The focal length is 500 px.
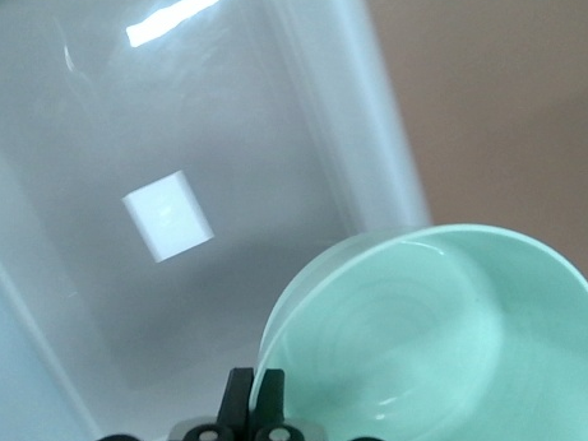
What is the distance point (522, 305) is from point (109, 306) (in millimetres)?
239

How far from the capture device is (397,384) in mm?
200

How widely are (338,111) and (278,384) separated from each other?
18.8cm

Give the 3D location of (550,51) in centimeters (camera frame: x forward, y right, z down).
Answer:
(30.4, 15.9, -10.5)

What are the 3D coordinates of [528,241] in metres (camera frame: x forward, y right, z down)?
(0.156, 0.074, 0.007)

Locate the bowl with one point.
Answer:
[448,370]

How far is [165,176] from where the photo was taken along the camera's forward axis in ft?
0.96

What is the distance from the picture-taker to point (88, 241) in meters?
0.30

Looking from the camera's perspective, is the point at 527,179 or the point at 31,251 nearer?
the point at 31,251

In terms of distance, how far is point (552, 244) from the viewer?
0.34 m

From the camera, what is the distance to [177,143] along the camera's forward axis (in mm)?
289

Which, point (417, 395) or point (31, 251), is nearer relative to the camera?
point (417, 395)

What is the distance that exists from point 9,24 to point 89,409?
0.24m

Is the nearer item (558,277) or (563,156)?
(558,277)

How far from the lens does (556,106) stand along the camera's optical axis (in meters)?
0.32

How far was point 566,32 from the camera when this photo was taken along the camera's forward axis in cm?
30.2

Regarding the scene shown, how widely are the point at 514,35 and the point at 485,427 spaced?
0.752ft

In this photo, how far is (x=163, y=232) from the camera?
11.88 inches
